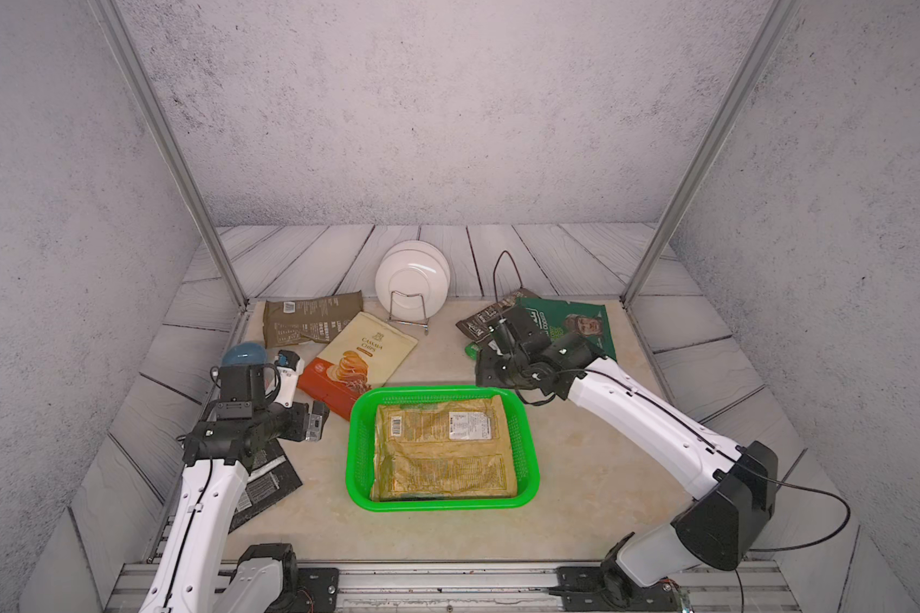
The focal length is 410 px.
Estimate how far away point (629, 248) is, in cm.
114.0
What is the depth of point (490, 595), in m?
0.747
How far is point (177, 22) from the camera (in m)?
0.750
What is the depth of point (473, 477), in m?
0.849
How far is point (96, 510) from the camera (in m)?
0.691
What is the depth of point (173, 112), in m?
0.863
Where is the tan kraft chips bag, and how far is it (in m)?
(452, 448), 0.886 m
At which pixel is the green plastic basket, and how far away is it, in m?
(359, 433), 0.861 m
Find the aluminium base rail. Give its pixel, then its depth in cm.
(324, 593), 73.6 cm
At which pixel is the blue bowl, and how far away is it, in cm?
(240, 353), 106.5 cm
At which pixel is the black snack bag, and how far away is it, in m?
(273, 476), 0.884 m
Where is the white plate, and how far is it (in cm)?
(412, 281), 108.7 cm
